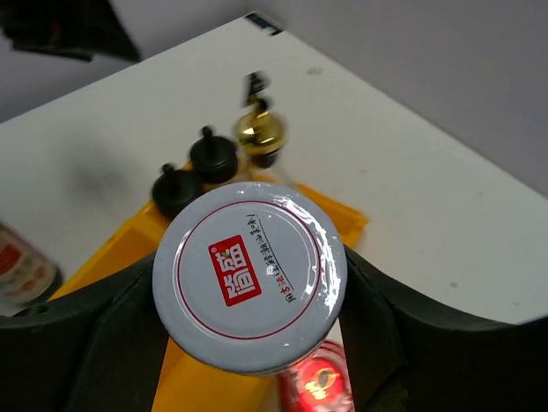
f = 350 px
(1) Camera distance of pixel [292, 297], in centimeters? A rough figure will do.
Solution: 10 centimeters
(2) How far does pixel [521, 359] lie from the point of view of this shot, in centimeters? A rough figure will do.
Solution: 4 centimeters
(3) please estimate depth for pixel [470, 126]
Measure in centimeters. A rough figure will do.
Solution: 55 centimeters
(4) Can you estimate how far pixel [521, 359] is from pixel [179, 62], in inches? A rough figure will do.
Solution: 31 inches
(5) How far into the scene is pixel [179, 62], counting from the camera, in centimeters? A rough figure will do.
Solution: 72 centimeters
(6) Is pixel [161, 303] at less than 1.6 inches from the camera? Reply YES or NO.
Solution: NO
